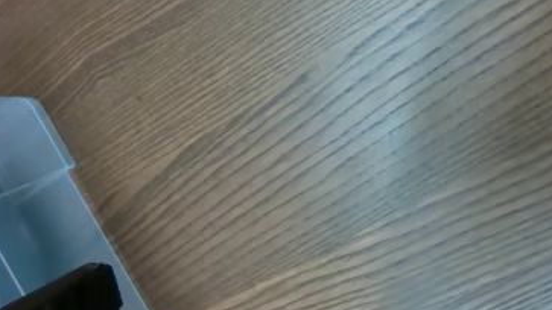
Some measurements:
**What's the z-distance of the point at [110, 142] from the camera? Roughly is fine.**
418 mm.

**What is the distance between the camera and the point at [282, 70]? Roughly is fine.**
353 mm.

**What distance is the point at [84, 101] from the camera at? Roughly is fine.**
419 mm.

**Of the point at [526, 52] and the point at [382, 248], which is a longer way from the camera?**
The point at [382, 248].

**Camera distance of the point at [391, 15]? Roughly is fine.**
317 mm.

